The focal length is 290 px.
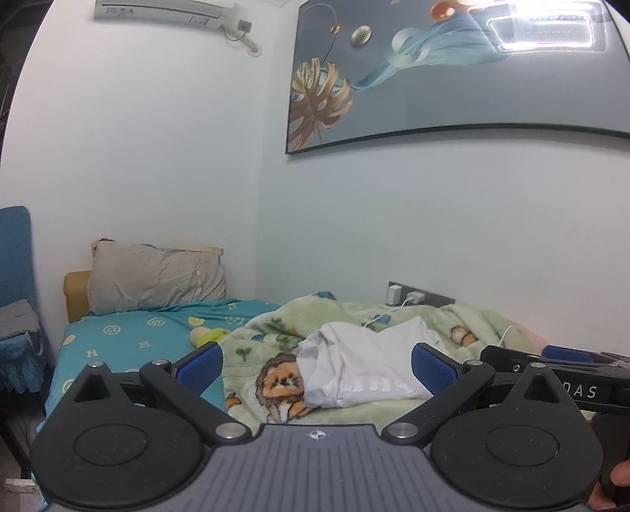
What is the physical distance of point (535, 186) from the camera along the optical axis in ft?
1.908

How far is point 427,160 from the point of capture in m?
0.838

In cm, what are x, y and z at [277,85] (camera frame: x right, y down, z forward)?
(-24.4, -111.9, 145.9)

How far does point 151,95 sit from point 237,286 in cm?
120.9

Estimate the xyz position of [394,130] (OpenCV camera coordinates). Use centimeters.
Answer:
(25.7, -49.4, 88.8)

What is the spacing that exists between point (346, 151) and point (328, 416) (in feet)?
3.232

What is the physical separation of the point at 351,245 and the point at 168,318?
81.6 cm

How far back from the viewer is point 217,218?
1.537 m

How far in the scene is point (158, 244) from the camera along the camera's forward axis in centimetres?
134.7

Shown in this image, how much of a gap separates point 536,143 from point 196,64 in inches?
66.04

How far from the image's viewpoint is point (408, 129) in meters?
0.843

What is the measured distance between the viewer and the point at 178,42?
1.131 m

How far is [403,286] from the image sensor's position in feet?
3.115

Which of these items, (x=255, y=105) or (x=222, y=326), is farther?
(x=255, y=105)

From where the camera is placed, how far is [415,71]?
773mm

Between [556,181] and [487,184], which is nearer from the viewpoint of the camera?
[556,181]

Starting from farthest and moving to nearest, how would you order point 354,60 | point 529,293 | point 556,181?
point 354,60, point 529,293, point 556,181

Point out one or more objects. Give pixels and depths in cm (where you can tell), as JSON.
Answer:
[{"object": "teal patterned sheet", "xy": [130, 339], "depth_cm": 88.7}, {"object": "blue fabric-covered chair", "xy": [16, 276]}, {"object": "white charging cable", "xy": [388, 313]}, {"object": "crumpled grey pillow", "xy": [156, 278], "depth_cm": 117.1}]
